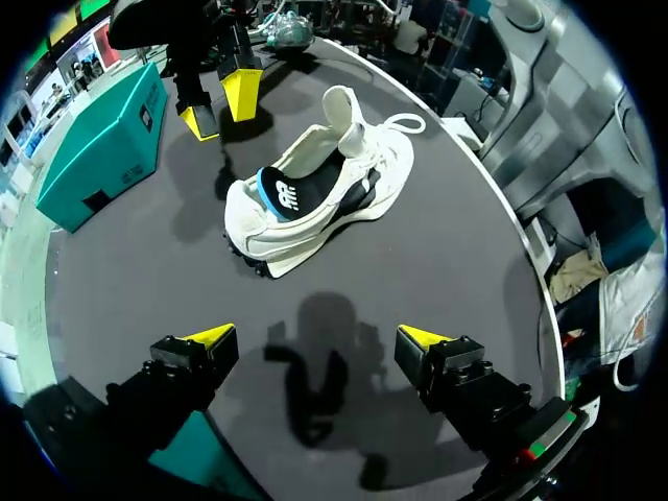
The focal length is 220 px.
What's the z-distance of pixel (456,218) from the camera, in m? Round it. Approx. 0.32 m
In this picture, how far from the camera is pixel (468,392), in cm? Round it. Approx. 5 cm
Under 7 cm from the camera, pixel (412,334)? No
